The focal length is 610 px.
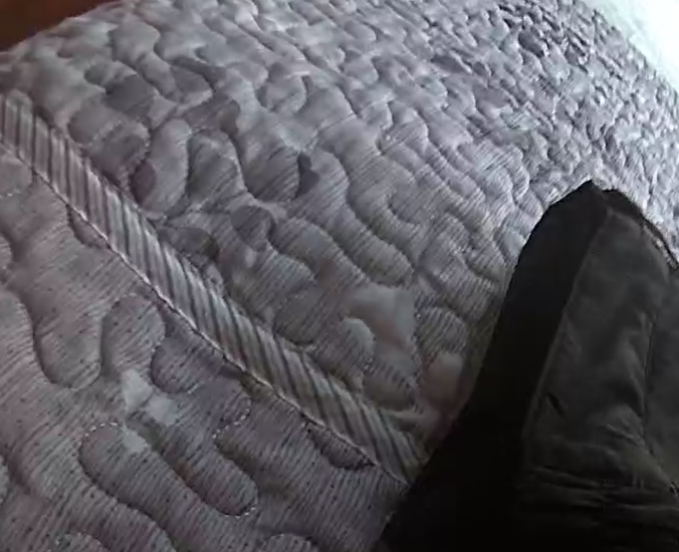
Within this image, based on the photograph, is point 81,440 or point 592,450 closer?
point 592,450

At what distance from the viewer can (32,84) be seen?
201mm

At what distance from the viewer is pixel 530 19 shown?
0.47 m

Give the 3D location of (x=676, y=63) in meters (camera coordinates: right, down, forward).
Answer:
(0.439, -0.323, 0.723)

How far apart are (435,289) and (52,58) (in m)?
0.17

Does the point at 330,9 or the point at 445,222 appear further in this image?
the point at 330,9

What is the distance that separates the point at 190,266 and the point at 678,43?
902 mm

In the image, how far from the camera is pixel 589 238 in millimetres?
183

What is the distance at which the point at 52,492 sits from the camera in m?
0.13

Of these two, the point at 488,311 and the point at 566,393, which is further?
the point at 488,311

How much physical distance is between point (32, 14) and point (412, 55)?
1030 millimetres

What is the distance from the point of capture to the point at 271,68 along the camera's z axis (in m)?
0.25

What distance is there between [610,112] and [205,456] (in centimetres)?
40.2

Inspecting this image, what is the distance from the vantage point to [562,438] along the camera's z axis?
0.410 feet

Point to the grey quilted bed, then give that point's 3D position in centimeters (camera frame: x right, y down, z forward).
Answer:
[92,312], at (-7.0, 0.7, 16.3)

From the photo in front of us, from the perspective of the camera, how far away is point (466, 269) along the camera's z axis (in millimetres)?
223

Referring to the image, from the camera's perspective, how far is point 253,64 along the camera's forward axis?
0.804 feet

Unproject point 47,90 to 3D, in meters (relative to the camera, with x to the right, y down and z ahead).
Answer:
(-0.107, -0.073, 0.200)
